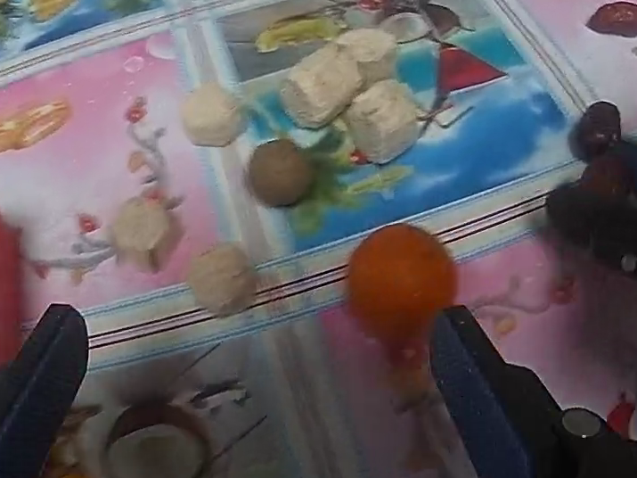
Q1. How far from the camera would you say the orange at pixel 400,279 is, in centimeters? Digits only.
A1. 14.1

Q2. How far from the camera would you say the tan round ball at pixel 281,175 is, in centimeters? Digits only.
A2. 17.9

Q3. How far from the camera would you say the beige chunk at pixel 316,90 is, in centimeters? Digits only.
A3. 19.4

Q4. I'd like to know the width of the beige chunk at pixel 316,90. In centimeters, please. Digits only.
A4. 3.1

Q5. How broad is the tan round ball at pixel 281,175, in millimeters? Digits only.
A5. 21

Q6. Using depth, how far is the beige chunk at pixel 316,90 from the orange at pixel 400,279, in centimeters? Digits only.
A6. 8.0

